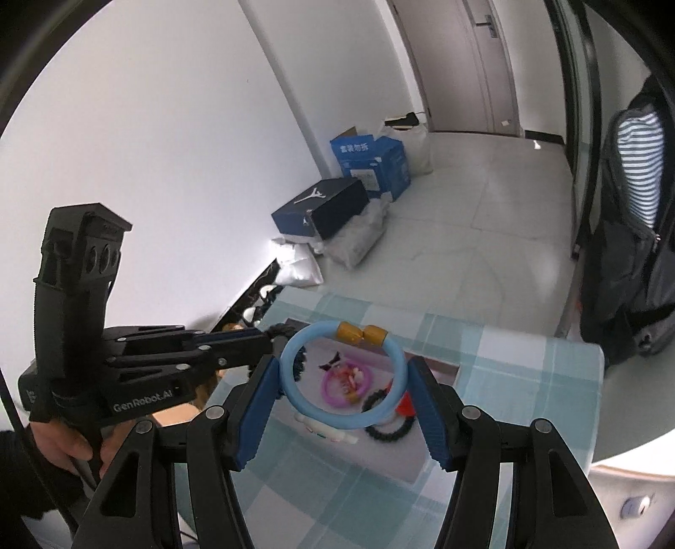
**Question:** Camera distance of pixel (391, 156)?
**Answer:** ~115.6 cm

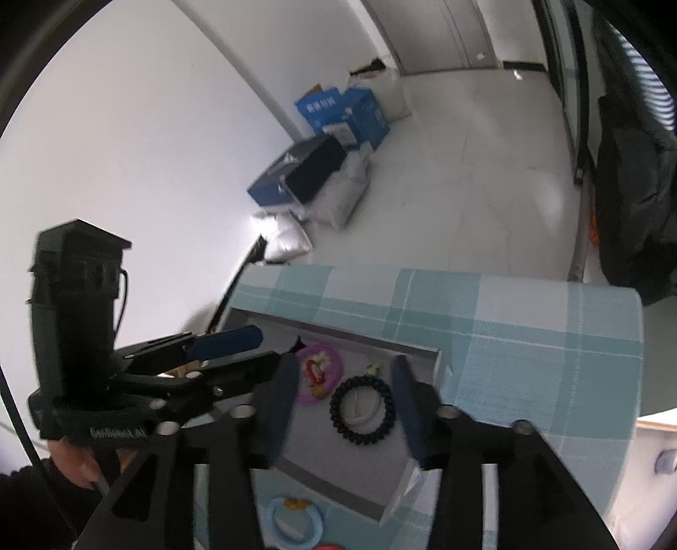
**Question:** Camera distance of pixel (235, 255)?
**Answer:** ~99.4 cm

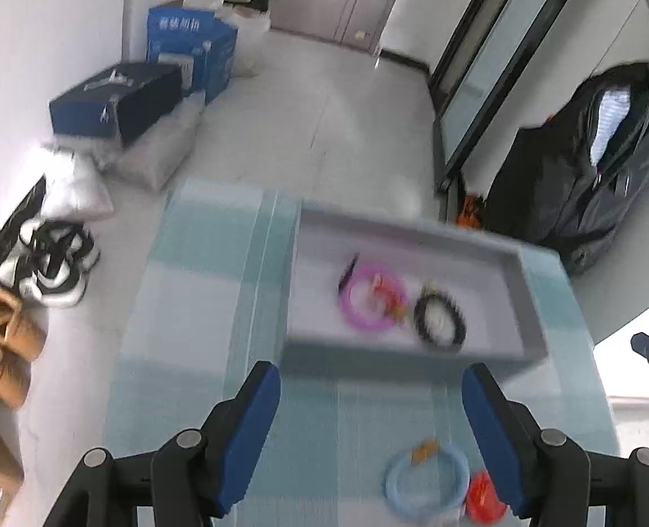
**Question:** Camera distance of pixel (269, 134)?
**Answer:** ~112.1 cm

